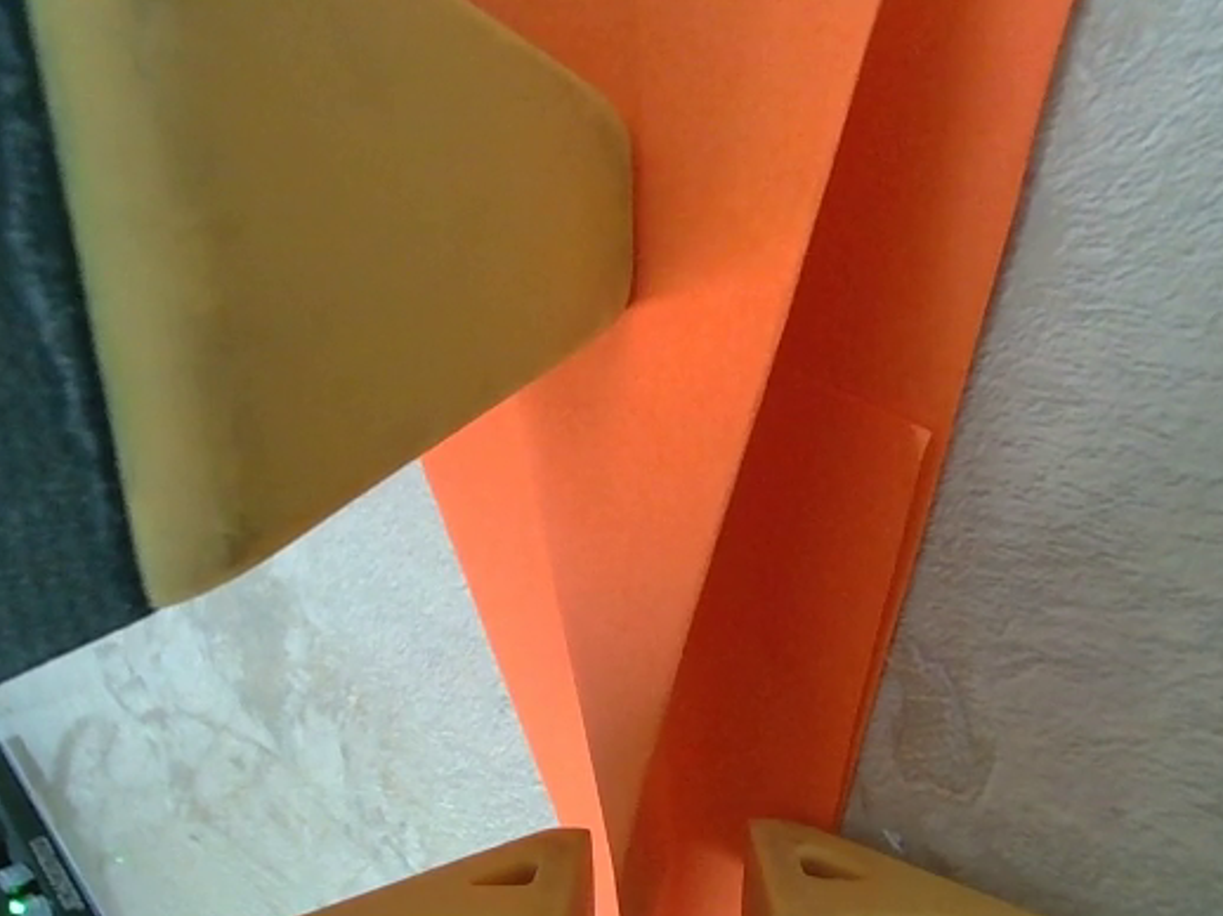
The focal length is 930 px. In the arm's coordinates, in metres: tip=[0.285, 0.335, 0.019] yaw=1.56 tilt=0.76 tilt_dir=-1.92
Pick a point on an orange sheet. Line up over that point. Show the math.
Orange sheet: pixel (683, 518)
Spot straight below the gripper: (710, 841)
Gap right in the image: about 0.000 m
Gap up in the image: about 0.036 m
Image right, in the arm's axes = (cos(yaw), sin(yaw)) = (cos(1.56), sin(1.56)) = (0.011, 1.000)
Image up, in the arm's axes = (-sin(yaw), cos(yaw)) = (-1.000, 0.011)
Move = gap right * image right + gap up * image up = 0.000 * (0.011, 1.000) + 0.036 * (-1.000, 0.011) = (-0.036, 0.000) m
Goal = tip + move = (0.285, 0.335) + (-0.036, 0.000) = (0.249, 0.335) m
Distance to move = sqrt((-0.036)^2 + 0.000^2) = 0.036 m
Lined up before moving (within 0.02 m)? 0.036 >= 0.02, so no
